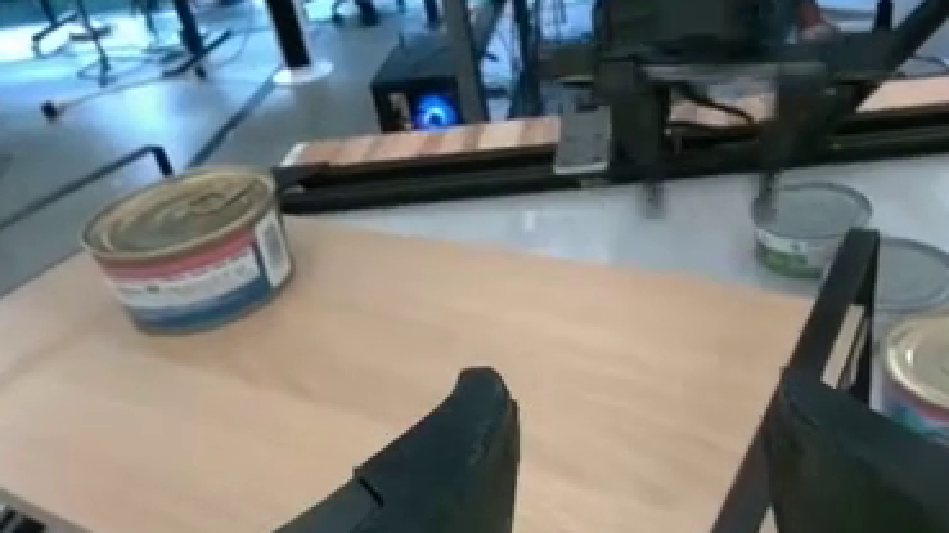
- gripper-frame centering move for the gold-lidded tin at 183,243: left: 16.9 centimetres and down: 5.3 centimetres
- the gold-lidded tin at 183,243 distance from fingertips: 29.4 centimetres
